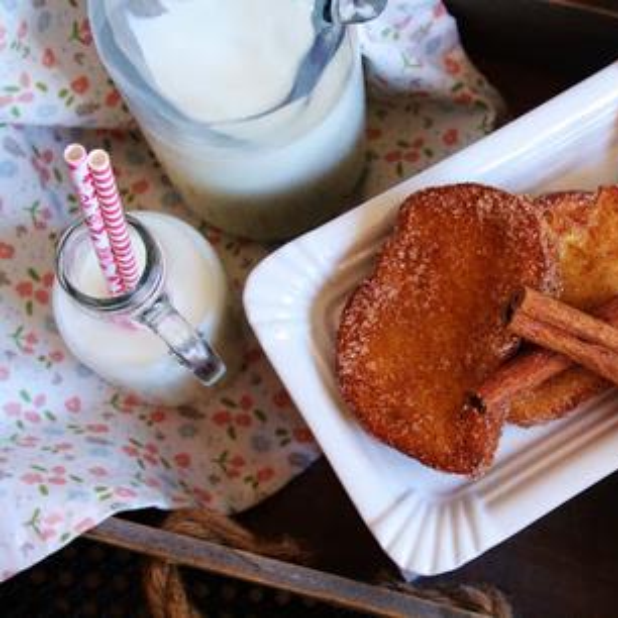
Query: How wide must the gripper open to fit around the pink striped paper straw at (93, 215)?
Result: 7 mm wide.
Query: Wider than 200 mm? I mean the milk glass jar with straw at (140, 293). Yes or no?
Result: no
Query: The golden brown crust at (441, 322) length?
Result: Probably 114 mm.
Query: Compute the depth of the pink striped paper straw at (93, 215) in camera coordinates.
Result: Somewhere near 644 mm.
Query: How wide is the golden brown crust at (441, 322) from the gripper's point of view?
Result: 70 mm, roughly.
